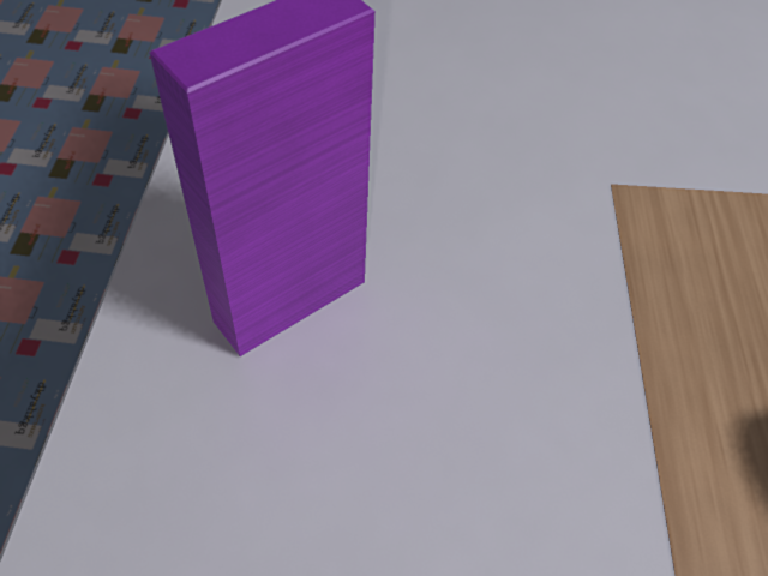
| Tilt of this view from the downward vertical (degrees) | 36° |
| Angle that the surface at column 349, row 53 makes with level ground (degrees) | 90° |
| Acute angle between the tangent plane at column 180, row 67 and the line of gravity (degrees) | 90° |
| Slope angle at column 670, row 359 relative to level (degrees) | 0° |
